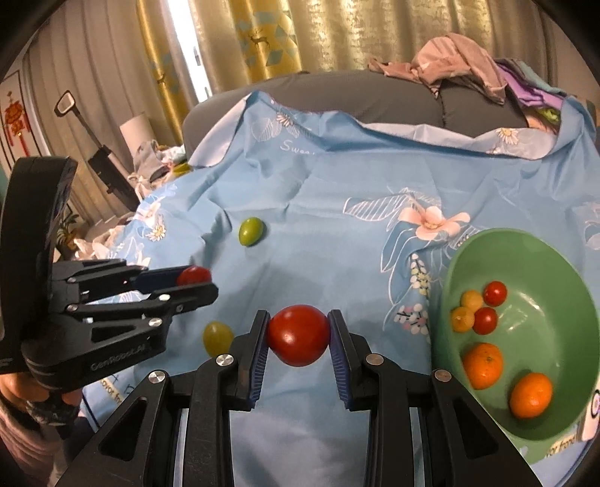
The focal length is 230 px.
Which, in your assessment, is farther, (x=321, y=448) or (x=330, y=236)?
(x=330, y=236)

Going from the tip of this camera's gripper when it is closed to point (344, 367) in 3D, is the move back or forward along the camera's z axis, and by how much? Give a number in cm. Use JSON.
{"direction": "back", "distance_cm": 5.1}

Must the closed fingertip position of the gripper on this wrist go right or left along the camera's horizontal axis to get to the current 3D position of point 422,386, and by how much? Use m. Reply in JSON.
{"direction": "right", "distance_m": 0.043}

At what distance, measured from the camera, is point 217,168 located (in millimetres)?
508

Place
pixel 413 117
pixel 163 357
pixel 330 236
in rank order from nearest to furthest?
pixel 163 357, pixel 330 236, pixel 413 117

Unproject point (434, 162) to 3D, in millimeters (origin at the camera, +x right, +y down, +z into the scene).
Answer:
(291, -204, 403)

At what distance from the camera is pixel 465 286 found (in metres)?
0.193

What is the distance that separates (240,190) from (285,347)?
0.399 m

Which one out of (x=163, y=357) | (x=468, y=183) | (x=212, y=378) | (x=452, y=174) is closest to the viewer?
(x=212, y=378)

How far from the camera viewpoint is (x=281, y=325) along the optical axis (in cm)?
10.5

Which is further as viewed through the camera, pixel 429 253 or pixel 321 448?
pixel 429 253

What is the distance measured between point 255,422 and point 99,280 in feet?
0.520

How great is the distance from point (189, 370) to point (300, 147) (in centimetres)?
52.9

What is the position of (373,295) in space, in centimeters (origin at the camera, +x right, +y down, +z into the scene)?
(8.1, 4.1, 23.8)

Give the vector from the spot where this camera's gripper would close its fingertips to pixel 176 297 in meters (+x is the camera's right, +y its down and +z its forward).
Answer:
(-0.081, -0.011, 0.004)

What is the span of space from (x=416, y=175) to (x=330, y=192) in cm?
17.2

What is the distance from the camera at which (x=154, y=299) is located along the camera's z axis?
0.118m

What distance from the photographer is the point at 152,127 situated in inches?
37.48

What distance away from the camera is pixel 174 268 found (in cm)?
16.5

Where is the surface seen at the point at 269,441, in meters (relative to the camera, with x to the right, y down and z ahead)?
(-0.023, 0.145, 0.139)

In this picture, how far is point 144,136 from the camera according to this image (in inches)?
33.49

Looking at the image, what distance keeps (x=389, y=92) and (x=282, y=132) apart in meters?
0.291

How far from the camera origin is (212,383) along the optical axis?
6.4cm

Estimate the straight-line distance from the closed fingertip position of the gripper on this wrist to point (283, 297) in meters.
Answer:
0.132

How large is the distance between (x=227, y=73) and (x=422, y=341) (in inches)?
45.43

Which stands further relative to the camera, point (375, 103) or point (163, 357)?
point (375, 103)

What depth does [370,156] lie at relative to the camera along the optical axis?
0.464m
